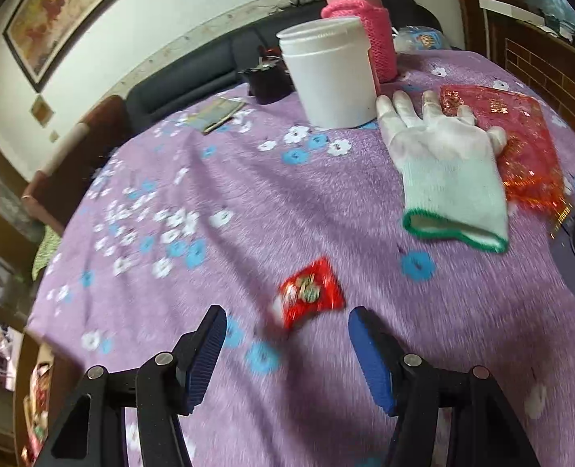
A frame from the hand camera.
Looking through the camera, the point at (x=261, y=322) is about fourteen centimetres away.
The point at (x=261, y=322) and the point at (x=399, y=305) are eight centimetres apart.
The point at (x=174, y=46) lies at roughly one hundred ten centimetres from the camera.
